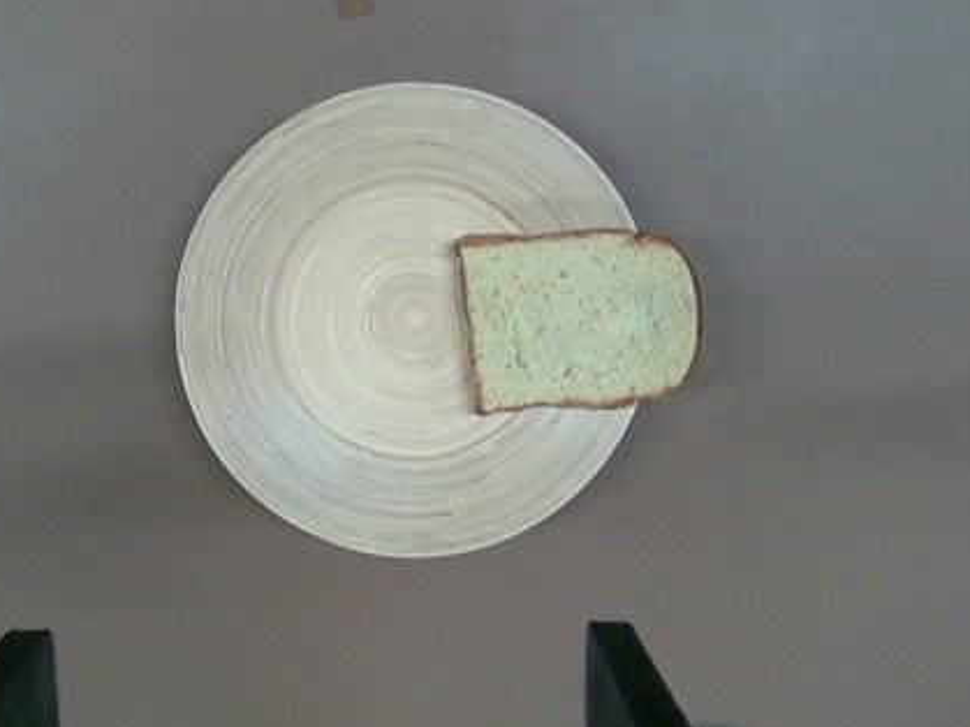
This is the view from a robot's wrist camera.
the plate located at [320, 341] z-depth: 23.4 inches.
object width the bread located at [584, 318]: 5.5 inches.
